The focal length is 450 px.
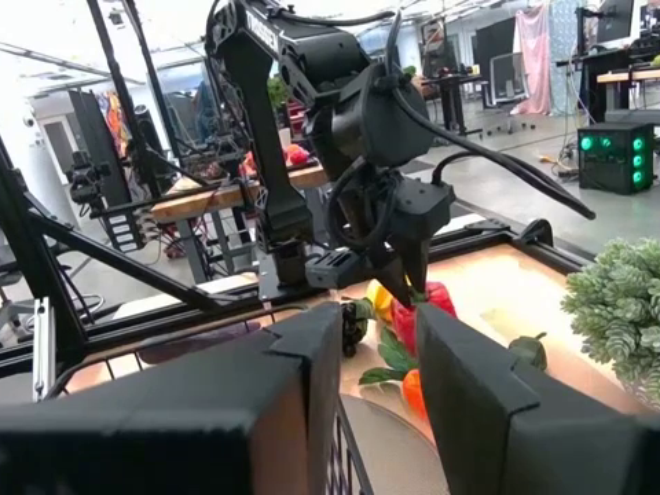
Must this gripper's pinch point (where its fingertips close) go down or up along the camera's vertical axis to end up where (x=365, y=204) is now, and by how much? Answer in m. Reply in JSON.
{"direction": "up", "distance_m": 0.057}

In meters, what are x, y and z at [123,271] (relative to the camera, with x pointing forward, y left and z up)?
(0.692, 0.315, -0.037)

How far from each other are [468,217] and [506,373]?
0.846m

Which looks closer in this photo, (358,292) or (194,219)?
(358,292)

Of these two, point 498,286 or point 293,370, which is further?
point 498,286

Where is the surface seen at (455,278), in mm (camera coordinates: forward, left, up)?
(689, -194, -48)

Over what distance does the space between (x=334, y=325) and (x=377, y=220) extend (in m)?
0.319

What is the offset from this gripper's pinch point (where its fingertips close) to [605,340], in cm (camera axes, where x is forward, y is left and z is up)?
(24.2, -20.7, -5.6)

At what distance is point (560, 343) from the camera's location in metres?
0.485

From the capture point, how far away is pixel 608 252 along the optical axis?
382 mm

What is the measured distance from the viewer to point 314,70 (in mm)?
383

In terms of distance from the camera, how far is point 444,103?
4994 millimetres

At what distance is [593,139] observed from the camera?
332.6 centimetres

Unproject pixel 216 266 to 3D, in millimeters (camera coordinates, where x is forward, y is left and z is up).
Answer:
(2285, 571, -94)

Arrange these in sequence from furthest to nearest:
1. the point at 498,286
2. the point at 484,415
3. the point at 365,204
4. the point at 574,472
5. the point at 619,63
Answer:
the point at 619,63, the point at 498,286, the point at 365,204, the point at 484,415, the point at 574,472

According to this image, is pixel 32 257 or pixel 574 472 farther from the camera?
pixel 32 257

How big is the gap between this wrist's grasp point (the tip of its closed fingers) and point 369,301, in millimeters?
467

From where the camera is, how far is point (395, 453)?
38.9cm

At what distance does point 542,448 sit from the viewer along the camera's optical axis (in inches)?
2.15

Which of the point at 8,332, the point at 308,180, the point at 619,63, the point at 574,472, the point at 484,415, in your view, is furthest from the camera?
the point at 619,63

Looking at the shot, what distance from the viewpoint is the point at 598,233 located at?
2648mm

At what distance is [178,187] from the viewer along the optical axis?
6.999ft

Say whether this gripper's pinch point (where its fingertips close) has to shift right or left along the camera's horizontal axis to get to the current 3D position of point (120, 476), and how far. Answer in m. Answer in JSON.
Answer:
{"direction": "left", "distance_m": 0.030}

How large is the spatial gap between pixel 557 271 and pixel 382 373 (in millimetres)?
336

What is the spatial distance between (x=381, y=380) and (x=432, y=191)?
0.658 ft

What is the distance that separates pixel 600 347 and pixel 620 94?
158.65 inches

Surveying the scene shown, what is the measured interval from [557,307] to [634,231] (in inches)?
99.08
